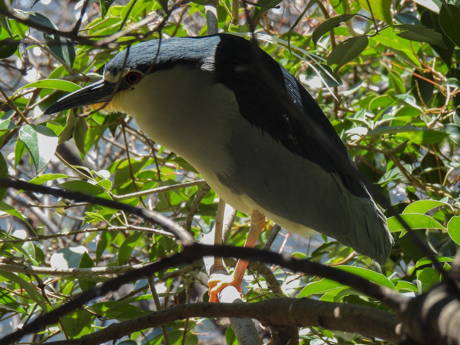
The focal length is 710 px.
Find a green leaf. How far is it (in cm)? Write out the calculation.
Location: (53, 85)
Endpoints: (18, 89), (81, 87)
Size in pixels = sqrt((81 - 18)^2 + (89 - 87)^2) = 63 px
Physical size: about 6.9 cm
Depth = focal length * physical size / size in pixels = 710 * 6.9 / 63 = 77.8 cm
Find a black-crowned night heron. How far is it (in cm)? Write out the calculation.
Location: (239, 136)
Endpoints: (120, 53), (391, 246)
Size in pixels = sqrt((391 - 120)^2 + (246 - 53)^2) = 333 px
Physical size: about 37.2 cm
Depth = focal length * physical size / size in pixels = 710 * 37.2 / 333 = 79.3 cm
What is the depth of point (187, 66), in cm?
78.8
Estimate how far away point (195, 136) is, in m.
0.794
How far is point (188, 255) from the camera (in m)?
0.437
